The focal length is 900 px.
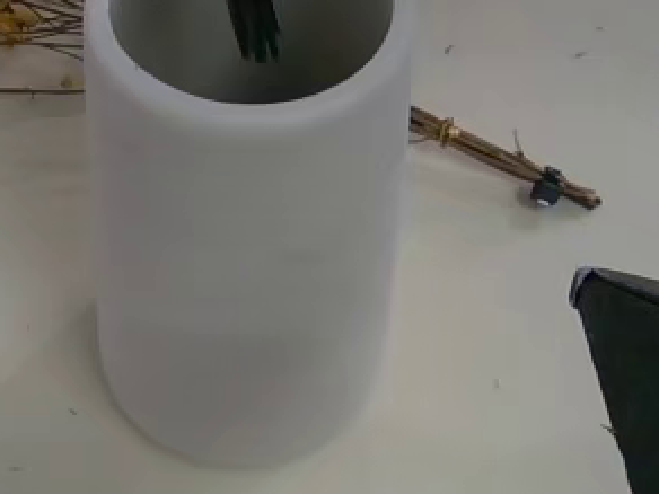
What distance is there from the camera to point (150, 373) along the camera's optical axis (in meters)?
0.209

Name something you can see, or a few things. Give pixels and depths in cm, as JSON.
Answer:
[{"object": "taller white cylinder vase", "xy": [247, 226], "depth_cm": 16.0}]

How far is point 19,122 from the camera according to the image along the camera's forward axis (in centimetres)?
29.8

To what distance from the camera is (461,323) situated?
27.3 cm

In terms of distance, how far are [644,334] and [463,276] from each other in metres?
0.186

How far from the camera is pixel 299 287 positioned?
0.587ft

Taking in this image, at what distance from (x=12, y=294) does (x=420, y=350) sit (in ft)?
0.407

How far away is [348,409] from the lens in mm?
245

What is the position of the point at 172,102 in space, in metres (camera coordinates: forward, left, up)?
(0.142, 0.025, 0.023)

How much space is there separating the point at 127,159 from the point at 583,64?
0.729ft

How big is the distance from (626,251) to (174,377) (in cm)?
15.7

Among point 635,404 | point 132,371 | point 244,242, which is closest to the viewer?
point 635,404

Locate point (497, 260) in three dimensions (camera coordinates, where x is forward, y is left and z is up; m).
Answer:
(0.285, -0.051, -0.004)

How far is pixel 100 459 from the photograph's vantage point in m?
0.240

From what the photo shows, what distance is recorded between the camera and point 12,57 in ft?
1.019

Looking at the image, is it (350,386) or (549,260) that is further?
(549,260)

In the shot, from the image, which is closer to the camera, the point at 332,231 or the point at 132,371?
the point at 332,231

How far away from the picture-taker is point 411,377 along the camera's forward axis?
262mm
